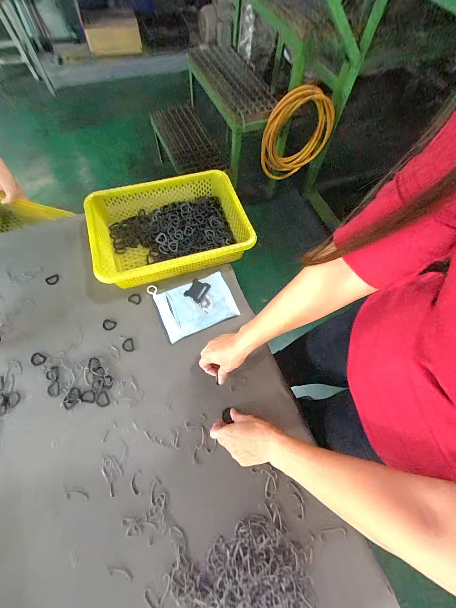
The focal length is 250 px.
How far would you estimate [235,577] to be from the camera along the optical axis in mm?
387

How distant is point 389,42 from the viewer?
143.9 cm

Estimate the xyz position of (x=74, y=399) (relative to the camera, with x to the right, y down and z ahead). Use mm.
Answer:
(-298, 186, 488)

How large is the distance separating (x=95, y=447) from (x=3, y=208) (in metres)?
0.760

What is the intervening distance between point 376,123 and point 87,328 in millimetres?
2483

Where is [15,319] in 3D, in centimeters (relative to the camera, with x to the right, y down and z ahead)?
(-46.6, 3.4, 54.9)

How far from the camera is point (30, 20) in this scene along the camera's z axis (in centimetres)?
163.4

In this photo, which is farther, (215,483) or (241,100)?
(241,100)

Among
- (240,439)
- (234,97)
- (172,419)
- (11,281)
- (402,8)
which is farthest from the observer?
(402,8)

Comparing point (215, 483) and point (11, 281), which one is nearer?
point (215, 483)

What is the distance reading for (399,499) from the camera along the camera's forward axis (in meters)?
0.223

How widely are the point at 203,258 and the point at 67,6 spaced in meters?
2.296

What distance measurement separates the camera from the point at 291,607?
0.377 m

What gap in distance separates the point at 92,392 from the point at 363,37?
168.2 centimetres

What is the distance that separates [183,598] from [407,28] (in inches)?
99.01

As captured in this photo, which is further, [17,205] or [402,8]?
[402,8]

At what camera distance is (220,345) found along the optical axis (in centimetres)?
45.1

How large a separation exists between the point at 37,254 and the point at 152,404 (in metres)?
0.467

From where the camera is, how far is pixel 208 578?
388 millimetres

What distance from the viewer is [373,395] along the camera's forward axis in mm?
339

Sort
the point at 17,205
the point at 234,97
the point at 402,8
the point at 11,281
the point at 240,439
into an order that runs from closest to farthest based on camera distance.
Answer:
the point at 240,439 → the point at 11,281 → the point at 17,205 → the point at 234,97 → the point at 402,8

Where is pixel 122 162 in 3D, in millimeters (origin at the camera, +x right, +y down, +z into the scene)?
(-757, -1012, 1793)

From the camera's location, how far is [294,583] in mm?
390
